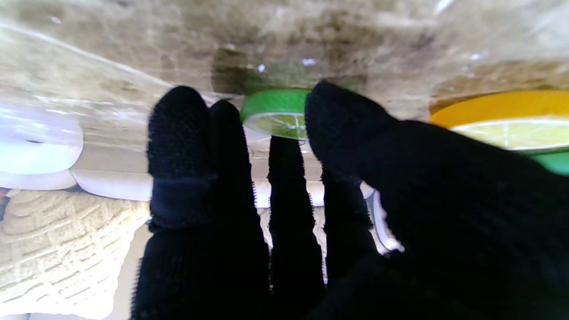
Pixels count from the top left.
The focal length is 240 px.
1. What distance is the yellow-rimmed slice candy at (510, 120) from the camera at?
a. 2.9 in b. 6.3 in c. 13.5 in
a
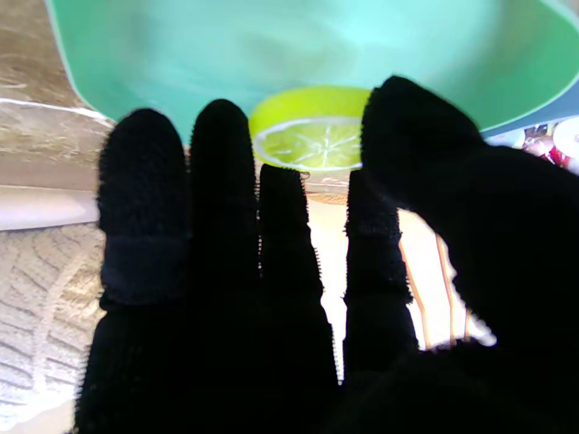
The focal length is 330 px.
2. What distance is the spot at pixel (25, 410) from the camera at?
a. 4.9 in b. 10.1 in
b
